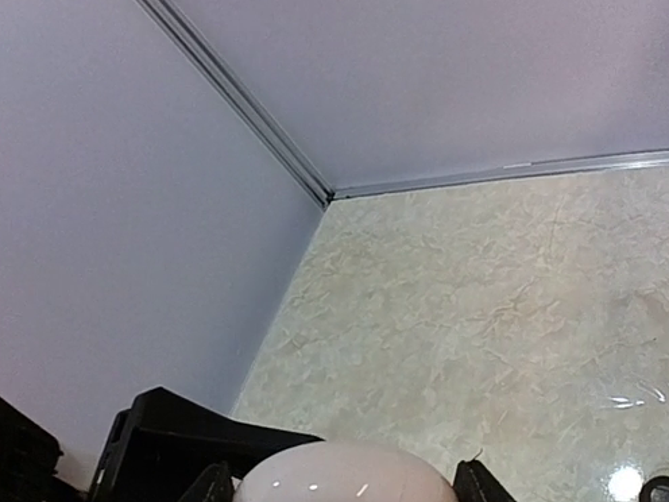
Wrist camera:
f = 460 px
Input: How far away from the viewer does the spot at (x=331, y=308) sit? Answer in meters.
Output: 0.686m
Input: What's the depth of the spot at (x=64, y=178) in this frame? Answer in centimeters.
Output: 53.3cm
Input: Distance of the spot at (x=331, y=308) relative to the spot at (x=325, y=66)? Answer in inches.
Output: 14.2in
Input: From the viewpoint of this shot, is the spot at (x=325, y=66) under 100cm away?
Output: Yes
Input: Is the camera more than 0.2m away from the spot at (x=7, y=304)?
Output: Yes
